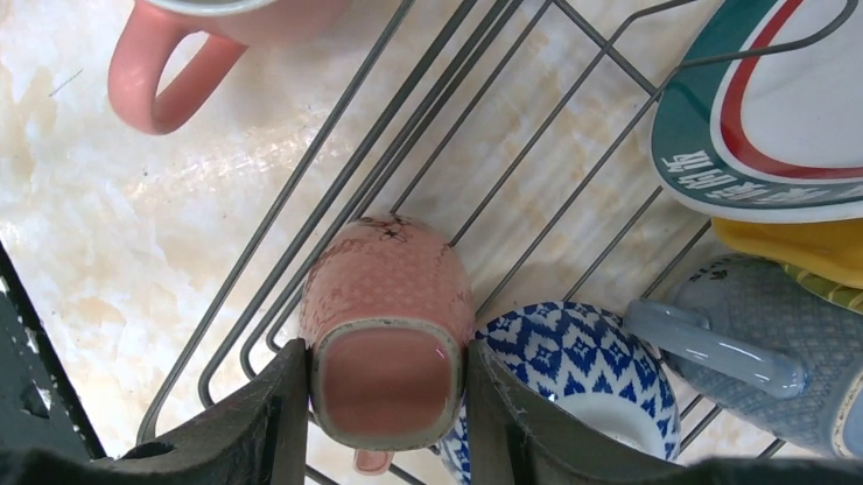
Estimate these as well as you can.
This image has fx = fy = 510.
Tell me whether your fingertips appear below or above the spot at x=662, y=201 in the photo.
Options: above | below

below

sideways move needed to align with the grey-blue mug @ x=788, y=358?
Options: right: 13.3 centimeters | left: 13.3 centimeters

right: 13.3 centimeters

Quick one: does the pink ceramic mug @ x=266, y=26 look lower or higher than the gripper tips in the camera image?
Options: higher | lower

higher

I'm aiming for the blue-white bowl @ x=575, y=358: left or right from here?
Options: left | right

right

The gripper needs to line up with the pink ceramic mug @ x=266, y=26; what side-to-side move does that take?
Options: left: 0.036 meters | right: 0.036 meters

left: 0.036 meters

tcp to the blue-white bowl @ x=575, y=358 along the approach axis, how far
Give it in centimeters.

2.7 centimeters

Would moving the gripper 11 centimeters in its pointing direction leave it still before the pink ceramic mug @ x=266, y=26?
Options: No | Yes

No

